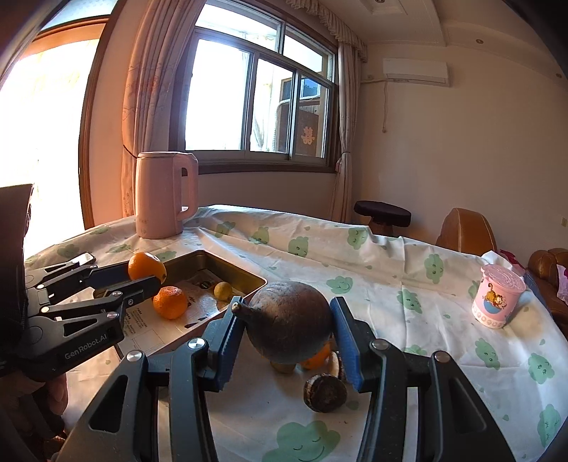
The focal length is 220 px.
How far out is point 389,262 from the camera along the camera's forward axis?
38.1 centimetres

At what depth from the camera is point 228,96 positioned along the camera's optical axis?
1.253m

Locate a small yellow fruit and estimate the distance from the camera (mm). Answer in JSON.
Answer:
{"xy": [223, 290], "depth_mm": 282}

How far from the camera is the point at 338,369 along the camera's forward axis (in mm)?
170

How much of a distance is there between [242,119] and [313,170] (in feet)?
2.883

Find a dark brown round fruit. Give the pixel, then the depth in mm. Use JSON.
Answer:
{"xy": [291, 320], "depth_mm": 94}

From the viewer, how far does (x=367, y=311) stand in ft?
0.938

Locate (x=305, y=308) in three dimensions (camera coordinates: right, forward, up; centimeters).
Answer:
(0.9, 9.8, -2.9)

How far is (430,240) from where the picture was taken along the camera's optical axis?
2.030 meters

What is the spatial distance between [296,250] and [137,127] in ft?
3.250

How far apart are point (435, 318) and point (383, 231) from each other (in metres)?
1.874

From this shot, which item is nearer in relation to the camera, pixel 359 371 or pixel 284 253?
pixel 359 371

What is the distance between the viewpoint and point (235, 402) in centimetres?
15.3

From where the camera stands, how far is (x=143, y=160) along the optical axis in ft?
1.335

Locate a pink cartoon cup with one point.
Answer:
(497,298)

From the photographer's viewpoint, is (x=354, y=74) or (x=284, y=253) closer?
(x=284, y=253)

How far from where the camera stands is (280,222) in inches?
19.34

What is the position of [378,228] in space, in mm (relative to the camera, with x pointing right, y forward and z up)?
(900, 1989, 161)

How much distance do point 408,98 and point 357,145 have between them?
2.930ft

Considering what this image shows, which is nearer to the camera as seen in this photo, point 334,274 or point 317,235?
point 334,274
